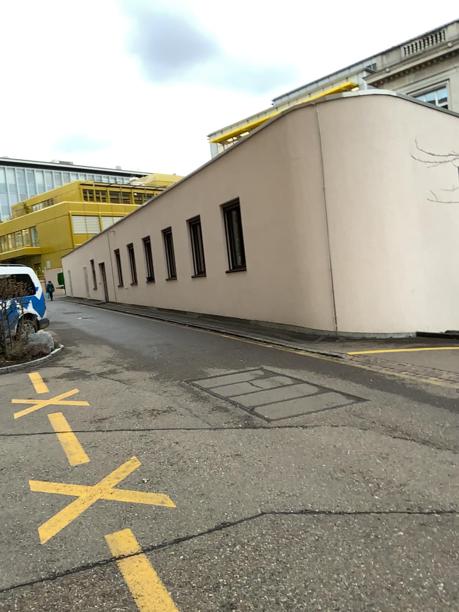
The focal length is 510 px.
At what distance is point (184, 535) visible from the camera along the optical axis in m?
2.75

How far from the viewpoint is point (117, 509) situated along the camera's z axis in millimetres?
3025

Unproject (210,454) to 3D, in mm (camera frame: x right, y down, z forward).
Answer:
(-140, 1199, 3928)

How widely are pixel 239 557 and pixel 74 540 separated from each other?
0.93 meters

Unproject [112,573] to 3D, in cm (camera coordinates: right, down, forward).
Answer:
(-57, 134, 248)

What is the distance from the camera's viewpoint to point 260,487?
3.30 metres

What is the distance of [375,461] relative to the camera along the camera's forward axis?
11.8ft

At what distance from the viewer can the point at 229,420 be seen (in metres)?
4.74

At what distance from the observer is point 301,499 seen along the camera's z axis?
309 cm

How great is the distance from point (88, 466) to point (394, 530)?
7.29ft

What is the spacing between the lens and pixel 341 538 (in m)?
2.64

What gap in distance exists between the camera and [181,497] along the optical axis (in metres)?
3.22

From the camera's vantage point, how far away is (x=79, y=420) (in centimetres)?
495

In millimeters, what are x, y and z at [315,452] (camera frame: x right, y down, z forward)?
(661, 1157, 3852)
